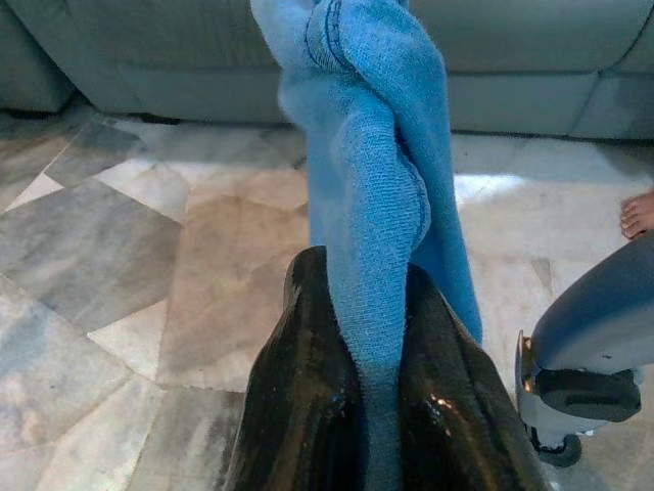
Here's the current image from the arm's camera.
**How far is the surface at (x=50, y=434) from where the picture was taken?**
706 mm

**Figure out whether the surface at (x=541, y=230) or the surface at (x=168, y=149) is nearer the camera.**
The surface at (x=541, y=230)

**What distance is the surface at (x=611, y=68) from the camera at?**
832 mm

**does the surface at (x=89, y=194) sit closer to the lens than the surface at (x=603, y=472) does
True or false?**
False

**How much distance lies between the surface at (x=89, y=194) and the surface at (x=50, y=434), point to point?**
562 mm

